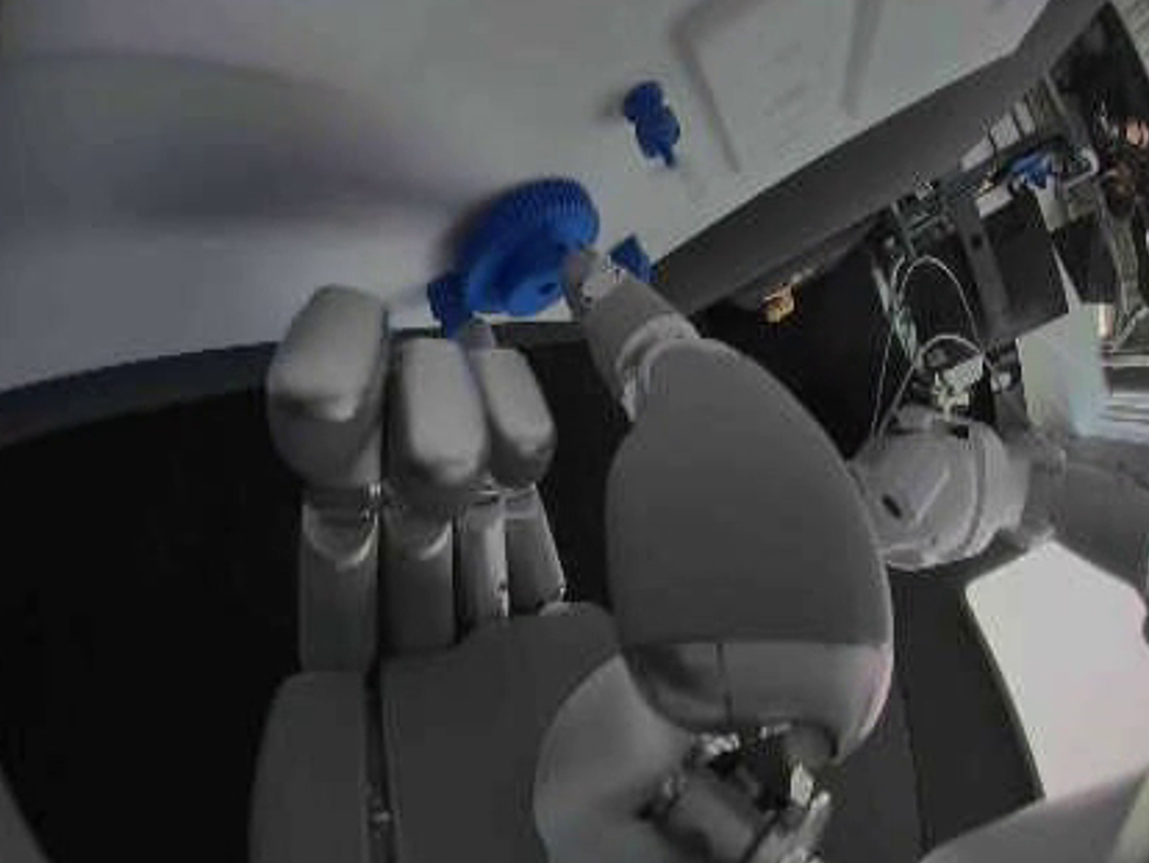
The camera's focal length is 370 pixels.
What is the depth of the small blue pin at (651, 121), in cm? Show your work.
True size ≈ 2.2 cm
Edges: (635, 88), (674, 165)
Apparent size = √((674 - 635)² + (165 - 88)²) = 86 px
Depth = focal length · true size / apparent size = 370 · 2.2 / 86 = 9.5 cm
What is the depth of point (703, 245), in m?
0.295
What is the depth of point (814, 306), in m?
2.260
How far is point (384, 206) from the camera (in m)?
0.098
